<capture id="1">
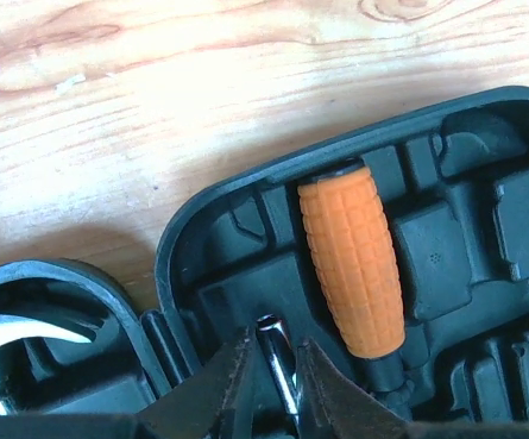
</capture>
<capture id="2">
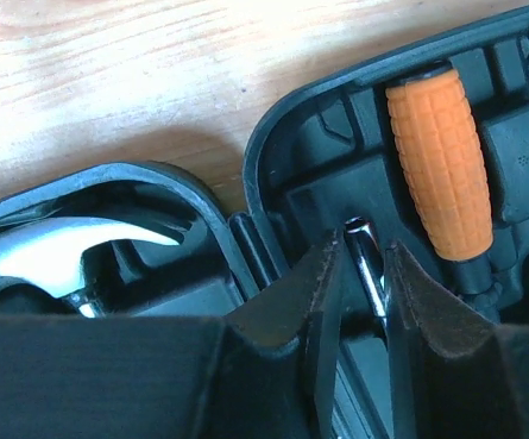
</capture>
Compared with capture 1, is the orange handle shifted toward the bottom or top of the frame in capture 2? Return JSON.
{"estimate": "top"}
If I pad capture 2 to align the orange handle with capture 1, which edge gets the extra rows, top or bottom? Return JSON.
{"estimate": "top"}
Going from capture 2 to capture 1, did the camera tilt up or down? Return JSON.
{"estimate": "up"}
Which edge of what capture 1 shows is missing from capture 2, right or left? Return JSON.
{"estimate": "right"}
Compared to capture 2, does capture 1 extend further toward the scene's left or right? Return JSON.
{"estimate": "right"}
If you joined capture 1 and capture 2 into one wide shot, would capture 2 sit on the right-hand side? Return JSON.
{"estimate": "no"}
